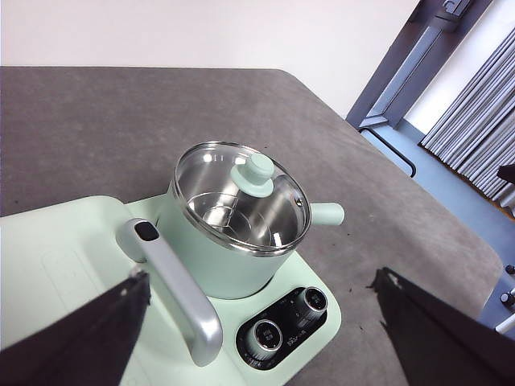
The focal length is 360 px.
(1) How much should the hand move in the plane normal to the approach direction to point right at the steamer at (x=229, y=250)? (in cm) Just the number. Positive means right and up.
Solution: -3.3, -9.9
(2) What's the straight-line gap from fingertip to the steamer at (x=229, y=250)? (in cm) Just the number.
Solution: 22.2
